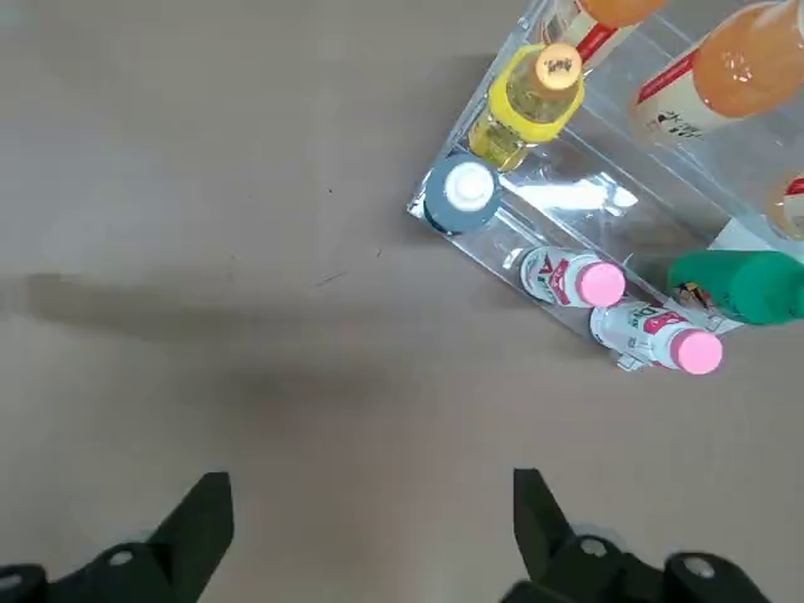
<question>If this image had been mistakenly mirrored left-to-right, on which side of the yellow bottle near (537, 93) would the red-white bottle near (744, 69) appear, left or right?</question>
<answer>Left.</answer>
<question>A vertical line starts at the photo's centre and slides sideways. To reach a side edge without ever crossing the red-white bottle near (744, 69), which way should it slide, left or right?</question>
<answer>Left.</answer>
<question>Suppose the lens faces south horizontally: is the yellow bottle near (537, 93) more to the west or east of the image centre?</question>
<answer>West.</answer>
